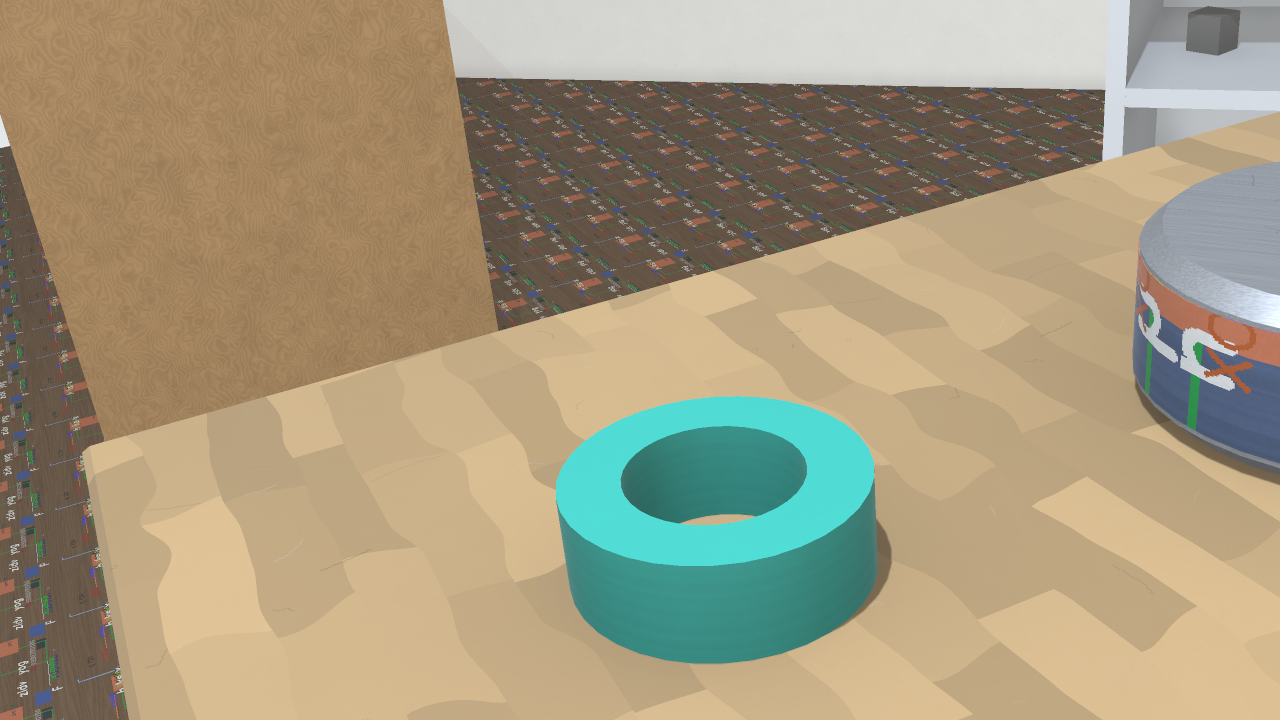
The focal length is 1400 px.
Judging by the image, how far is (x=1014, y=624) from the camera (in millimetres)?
225

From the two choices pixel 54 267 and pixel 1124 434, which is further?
pixel 54 267

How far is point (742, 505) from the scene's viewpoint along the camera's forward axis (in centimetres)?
26.0

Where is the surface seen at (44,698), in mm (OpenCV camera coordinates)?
(-742, 422, 1744)

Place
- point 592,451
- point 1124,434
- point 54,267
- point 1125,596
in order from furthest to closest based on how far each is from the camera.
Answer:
point 54,267
point 1124,434
point 592,451
point 1125,596

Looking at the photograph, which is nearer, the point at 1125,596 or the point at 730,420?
the point at 1125,596

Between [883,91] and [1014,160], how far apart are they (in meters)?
0.649

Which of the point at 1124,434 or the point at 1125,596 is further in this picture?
the point at 1124,434

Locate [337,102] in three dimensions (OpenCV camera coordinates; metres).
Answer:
(-0.371, -0.316, 1.717)

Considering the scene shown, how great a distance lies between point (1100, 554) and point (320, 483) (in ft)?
0.502

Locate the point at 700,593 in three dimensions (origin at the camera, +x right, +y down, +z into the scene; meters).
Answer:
(0.009, 0.036, 0.218)

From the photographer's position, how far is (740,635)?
0.726 ft

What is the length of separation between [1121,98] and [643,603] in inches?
44.93

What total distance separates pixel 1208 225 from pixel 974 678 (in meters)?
0.111

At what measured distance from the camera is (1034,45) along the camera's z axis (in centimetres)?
348.6

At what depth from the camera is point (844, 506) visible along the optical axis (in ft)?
0.741

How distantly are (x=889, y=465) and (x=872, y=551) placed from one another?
4.0 centimetres

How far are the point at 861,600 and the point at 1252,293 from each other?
0.088m

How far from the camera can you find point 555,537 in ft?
0.857

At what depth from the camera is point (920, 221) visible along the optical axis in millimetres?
380

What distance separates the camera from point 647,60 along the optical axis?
3.950m

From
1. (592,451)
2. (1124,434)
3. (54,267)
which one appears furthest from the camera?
(54,267)

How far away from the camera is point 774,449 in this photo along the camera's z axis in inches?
9.86
